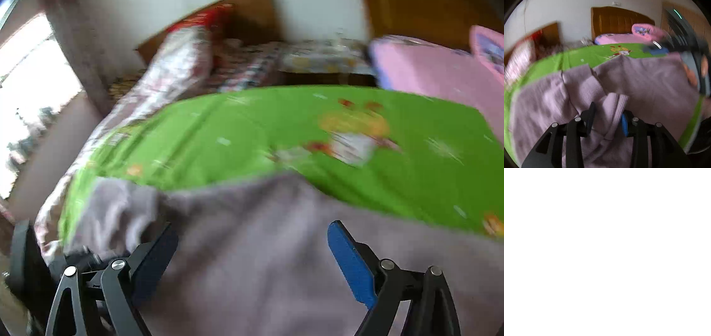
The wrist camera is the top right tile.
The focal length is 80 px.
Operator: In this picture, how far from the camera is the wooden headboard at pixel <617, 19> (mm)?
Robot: 1115 mm
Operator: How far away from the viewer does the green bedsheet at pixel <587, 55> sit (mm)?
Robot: 312 mm
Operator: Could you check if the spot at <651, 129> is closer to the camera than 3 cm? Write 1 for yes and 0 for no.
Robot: 0
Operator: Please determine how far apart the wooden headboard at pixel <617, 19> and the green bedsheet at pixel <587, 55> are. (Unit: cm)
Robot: 139.8 cm
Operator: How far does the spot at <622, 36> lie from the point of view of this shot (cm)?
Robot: 103.7 cm
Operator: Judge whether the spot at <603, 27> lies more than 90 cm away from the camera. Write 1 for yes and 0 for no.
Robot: 1
